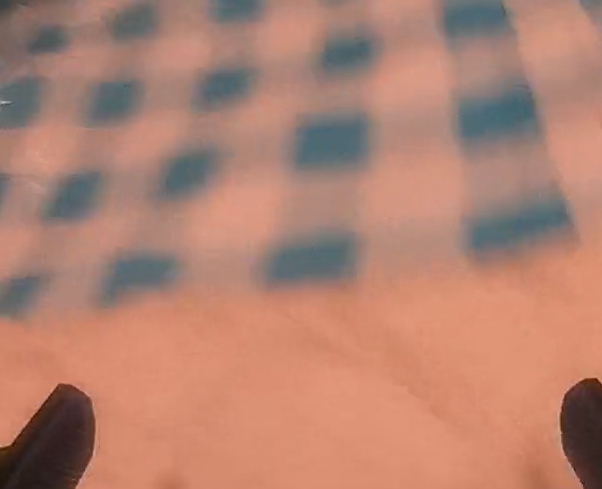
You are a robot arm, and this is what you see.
Where in the image can you see a checked sheet?
=> 419,91
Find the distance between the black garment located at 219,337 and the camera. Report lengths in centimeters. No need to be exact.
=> I can't answer that: there isn't a black garment in the photo.
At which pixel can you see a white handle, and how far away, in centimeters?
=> I can't spot any white handle.
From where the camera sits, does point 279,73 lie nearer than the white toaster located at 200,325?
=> I don't see a white toaster.
